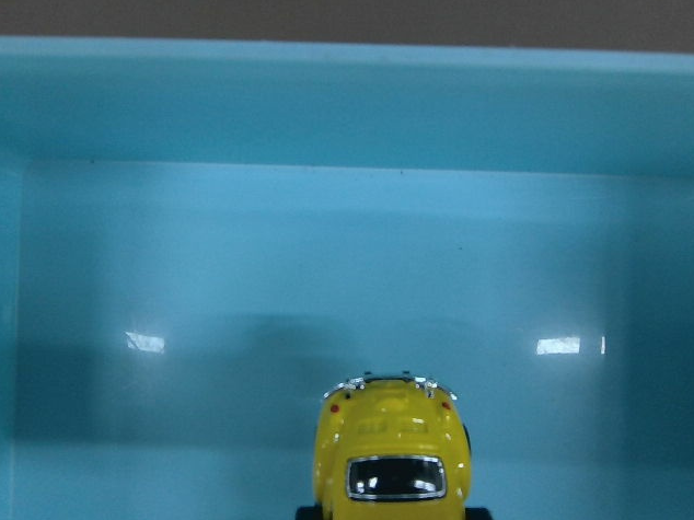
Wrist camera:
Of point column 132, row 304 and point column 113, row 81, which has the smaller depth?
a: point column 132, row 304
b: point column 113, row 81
b
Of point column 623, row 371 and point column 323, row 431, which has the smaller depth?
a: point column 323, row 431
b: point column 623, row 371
a
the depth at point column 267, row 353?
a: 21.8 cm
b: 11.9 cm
a
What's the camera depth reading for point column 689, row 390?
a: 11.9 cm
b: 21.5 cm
b
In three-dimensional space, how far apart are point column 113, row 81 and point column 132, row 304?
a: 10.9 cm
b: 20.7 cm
a
